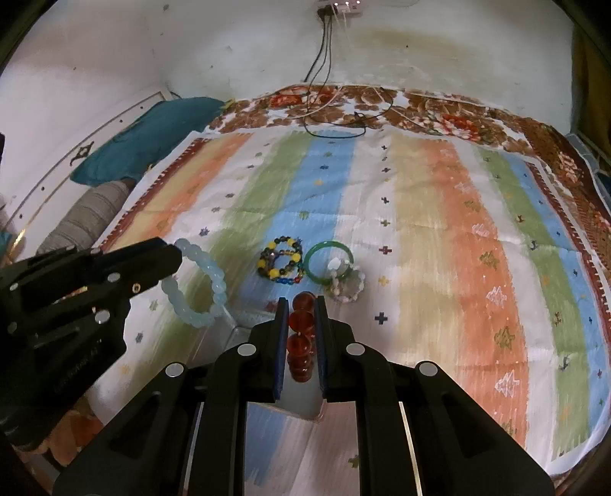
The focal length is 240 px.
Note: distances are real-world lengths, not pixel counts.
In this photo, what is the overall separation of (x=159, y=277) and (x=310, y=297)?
86 millimetres

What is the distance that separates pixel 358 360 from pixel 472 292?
30.2 cm

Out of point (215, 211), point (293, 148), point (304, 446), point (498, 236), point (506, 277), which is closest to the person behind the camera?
point (304, 446)

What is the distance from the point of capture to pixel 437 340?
0.787 feet

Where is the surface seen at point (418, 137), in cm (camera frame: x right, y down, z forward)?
(33.9, -33.5, 58.4)

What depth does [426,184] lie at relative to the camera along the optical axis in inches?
17.15

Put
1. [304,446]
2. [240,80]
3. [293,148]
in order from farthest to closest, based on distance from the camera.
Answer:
[240,80] > [293,148] > [304,446]

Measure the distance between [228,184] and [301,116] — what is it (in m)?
0.42

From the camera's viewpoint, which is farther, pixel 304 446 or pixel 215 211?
pixel 215 211

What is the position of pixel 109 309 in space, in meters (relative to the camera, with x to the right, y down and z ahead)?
(-0.074, 0.023, 0.064)

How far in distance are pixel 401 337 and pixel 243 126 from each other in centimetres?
83.4

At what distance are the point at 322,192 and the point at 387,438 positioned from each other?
1.451ft

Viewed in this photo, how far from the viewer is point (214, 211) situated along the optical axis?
45.7 cm

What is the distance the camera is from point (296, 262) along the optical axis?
0.35 metres

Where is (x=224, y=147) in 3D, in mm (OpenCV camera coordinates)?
(-257, -326, 674)

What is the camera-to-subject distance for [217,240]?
401 millimetres

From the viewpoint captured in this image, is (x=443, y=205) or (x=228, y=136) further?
(x=228, y=136)

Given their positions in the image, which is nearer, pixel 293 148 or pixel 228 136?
pixel 293 148

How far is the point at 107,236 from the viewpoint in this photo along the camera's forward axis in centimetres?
47.6

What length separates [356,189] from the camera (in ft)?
1.44

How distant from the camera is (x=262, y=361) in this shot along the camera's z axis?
0.07 m

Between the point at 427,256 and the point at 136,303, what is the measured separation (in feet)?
1.58

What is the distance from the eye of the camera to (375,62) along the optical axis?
0.67 meters
